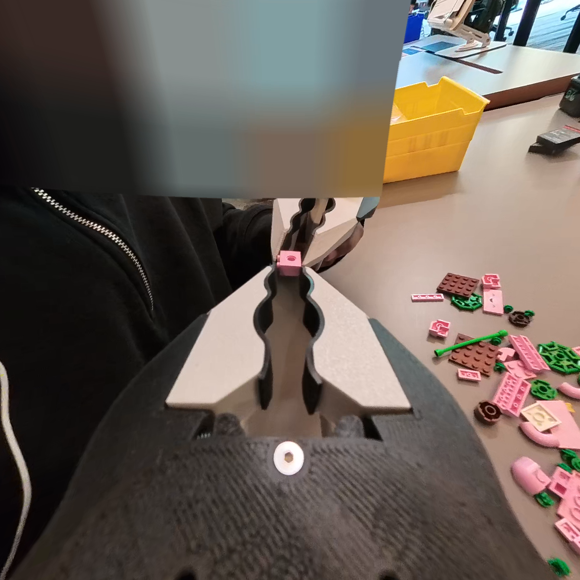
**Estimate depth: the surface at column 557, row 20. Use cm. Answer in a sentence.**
It's about 355.7 cm away.

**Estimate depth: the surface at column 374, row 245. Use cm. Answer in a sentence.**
It's about 35.9 cm away.

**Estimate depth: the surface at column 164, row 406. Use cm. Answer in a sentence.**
It's about 6.3 cm away.

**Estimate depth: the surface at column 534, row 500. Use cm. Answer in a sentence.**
It's about 16.0 cm away.

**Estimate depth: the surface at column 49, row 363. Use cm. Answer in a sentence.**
It's about 17.1 cm away.

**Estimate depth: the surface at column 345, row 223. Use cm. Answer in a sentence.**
It's about 17.6 cm away.

